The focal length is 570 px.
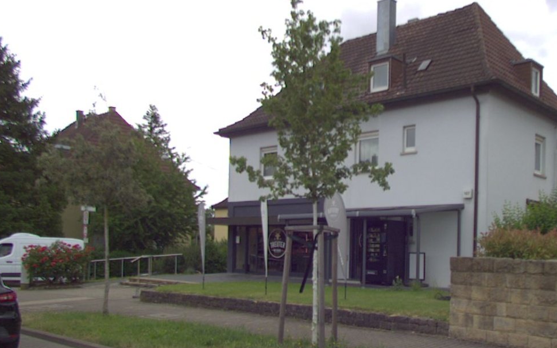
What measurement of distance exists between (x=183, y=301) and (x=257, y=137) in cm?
1188

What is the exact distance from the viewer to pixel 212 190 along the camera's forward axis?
39.7 m

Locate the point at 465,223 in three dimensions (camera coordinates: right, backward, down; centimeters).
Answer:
(598, -1774, 153)

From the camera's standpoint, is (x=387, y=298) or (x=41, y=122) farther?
(x=41, y=122)

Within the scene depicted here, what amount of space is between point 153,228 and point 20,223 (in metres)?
7.74

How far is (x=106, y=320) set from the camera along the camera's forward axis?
1174 centimetres

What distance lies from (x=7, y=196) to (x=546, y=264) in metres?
30.9

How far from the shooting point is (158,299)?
15.5 metres

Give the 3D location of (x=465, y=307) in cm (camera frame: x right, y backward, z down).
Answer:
(367, -1077, 254)

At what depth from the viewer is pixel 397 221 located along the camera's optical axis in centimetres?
1964

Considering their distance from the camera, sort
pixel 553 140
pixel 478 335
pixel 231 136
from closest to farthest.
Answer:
pixel 478 335, pixel 553 140, pixel 231 136

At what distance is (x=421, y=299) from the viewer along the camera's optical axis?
12.7 meters

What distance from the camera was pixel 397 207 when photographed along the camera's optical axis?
1968 centimetres

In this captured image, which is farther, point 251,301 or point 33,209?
point 33,209

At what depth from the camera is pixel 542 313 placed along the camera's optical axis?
807 cm

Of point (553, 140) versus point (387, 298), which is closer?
point (387, 298)

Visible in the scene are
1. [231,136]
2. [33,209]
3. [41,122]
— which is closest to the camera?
[231,136]

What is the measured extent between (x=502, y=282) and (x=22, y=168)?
3032cm

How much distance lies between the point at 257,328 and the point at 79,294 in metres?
11.3

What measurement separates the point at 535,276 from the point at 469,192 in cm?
971

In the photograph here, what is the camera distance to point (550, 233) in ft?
34.0

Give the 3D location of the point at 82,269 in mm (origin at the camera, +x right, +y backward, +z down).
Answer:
(-8925, -26834, 4327)

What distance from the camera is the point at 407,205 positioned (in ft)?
63.8
